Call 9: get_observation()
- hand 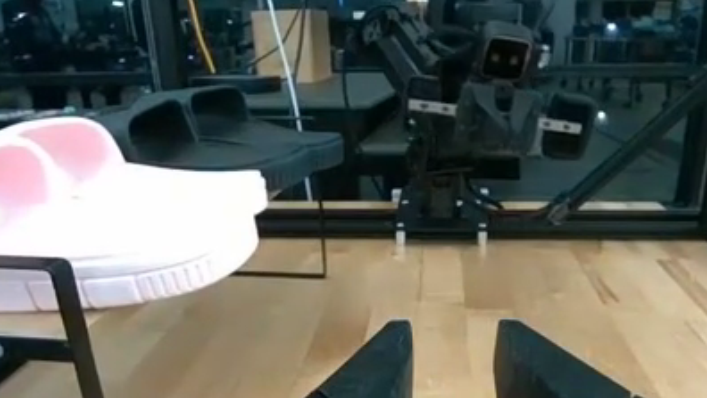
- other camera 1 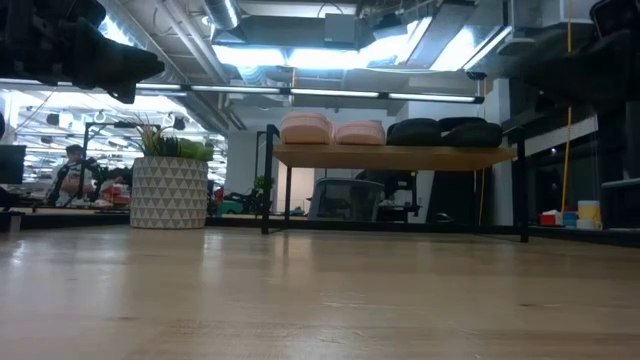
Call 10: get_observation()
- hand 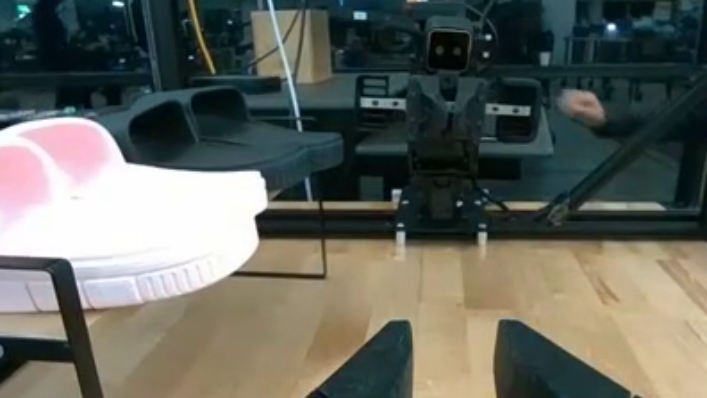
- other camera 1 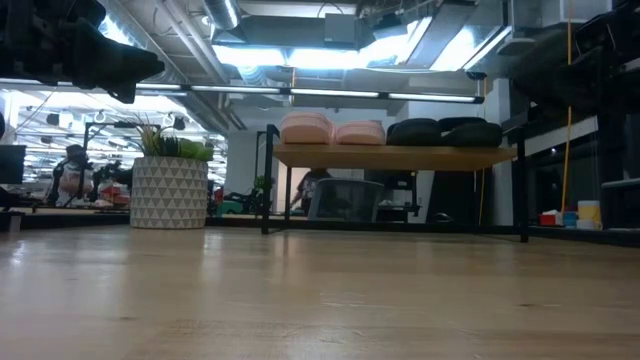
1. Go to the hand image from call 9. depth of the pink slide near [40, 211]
33.4 cm
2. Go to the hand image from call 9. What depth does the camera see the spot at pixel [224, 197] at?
30.5 cm
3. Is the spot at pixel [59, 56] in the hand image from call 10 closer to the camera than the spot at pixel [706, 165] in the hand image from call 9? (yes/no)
no
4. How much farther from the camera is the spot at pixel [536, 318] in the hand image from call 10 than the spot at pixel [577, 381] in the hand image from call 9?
46.4 cm
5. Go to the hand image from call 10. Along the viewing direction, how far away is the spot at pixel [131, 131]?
45.4 cm
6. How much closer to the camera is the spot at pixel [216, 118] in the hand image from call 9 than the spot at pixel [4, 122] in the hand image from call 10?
180.0 cm
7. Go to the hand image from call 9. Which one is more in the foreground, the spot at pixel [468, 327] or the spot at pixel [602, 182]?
the spot at pixel [468, 327]
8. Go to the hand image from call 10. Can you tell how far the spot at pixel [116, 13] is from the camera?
334.6 cm
